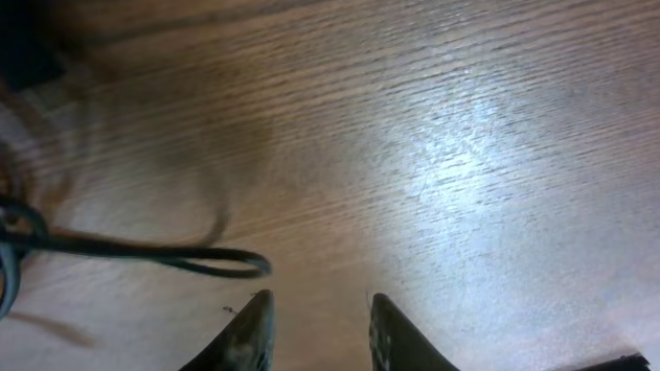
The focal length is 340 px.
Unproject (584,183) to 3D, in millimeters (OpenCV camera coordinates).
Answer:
(110, -1, 147)

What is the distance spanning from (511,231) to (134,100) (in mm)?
160

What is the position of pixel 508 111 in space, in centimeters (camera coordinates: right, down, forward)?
(6.2, -2.6, 11.8)

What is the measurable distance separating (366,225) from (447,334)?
11.4 cm

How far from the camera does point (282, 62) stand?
9.5 cm

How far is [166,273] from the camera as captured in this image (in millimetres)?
136

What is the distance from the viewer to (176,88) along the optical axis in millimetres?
94

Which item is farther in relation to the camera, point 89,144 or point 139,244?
point 139,244

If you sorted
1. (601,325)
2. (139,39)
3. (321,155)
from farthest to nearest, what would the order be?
(601,325) → (321,155) → (139,39)

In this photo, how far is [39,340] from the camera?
0.14m

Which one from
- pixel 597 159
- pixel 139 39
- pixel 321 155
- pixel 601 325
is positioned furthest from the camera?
pixel 601 325

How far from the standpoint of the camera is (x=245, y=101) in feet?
0.33

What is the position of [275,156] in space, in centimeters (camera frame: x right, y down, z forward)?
(-1.8, -1.0, 11.3)

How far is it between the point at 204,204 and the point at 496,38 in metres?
0.11

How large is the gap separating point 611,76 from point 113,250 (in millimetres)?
188

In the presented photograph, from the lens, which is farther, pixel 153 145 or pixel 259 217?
pixel 259 217

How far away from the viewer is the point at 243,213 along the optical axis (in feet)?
0.41

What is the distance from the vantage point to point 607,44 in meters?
0.11

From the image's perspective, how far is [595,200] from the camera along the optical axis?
15.5 centimetres

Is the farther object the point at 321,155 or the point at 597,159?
the point at 597,159

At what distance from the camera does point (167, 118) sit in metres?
0.10

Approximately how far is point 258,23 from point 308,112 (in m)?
0.03
